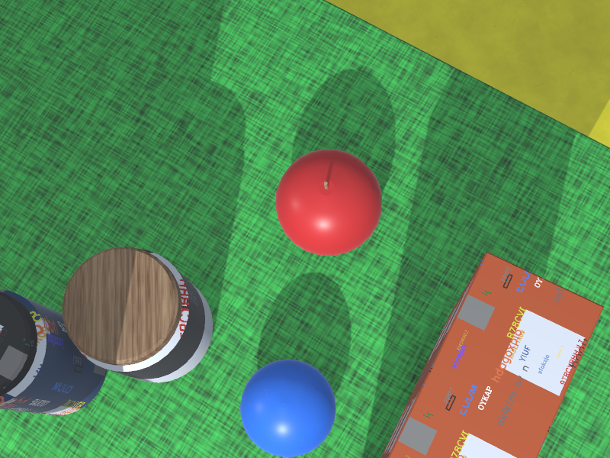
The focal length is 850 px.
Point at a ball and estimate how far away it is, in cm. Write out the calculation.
Location: (287, 408)
Edge pixels: (240, 408), (335, 408)
Span in the image = 335 − 240 = 95 px
Actual span ≈ 6.5 cm
Distance = focal length × actual span / span in the image = 850 × 6.5 / 95 = 58.2 cm
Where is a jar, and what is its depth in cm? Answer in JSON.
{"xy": [136, 315], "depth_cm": 53.6}
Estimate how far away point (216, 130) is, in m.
0.686
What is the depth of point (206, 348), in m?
0.630
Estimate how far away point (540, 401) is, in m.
0.413
